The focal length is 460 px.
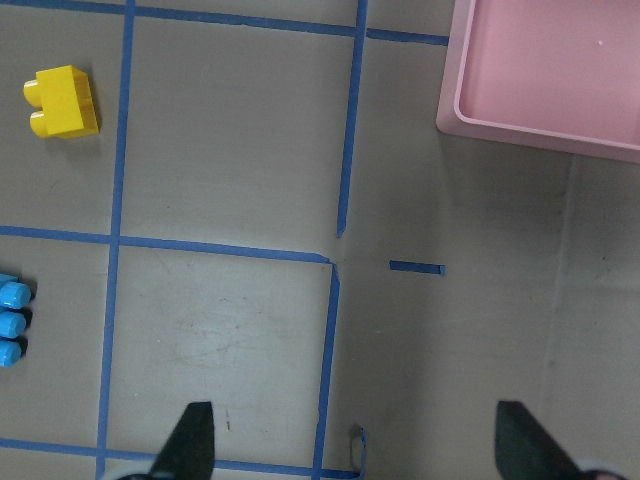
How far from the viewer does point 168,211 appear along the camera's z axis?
49.3 centimetres

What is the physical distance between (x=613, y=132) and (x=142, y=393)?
22.68 inches

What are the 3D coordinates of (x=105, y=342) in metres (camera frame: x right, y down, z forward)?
(-0.235, 0.109, 0.503)

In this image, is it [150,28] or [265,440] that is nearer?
[150,28]

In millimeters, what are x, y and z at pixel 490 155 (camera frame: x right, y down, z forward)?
(177, -91, 489)

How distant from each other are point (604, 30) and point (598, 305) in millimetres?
289

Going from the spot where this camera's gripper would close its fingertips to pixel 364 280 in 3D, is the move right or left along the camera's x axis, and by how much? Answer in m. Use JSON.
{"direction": "right", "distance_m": 0.033}

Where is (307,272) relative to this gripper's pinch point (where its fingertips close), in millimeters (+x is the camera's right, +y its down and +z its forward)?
(-29, -25, 337)

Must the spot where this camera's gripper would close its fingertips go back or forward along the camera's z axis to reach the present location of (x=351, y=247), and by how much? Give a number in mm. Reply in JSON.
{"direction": "forward", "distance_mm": 336}

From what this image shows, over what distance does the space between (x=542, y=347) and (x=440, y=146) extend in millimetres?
244

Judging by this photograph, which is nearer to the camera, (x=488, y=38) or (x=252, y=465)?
(x=488, y=38)

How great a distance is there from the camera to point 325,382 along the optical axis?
1.660ft

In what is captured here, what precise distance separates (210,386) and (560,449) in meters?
0.444

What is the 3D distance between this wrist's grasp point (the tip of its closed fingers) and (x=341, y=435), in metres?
0.383

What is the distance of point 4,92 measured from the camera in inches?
19.05

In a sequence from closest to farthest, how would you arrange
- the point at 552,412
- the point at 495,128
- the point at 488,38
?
the point at 495,128
the point at 488,38
the point at 552,412

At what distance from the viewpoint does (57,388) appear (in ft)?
1.661

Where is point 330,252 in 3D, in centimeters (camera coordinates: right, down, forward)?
(0.8, 1.1, 49.6)

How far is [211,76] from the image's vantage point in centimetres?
48.3

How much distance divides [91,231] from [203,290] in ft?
0.441

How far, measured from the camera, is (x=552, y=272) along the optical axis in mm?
498

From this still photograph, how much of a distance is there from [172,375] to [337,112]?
33.4cm

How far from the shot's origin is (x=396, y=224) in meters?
0.494

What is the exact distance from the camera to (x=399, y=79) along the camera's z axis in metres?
0.483

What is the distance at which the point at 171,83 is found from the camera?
48.4 centimetres

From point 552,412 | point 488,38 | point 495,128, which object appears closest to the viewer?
point 495,128
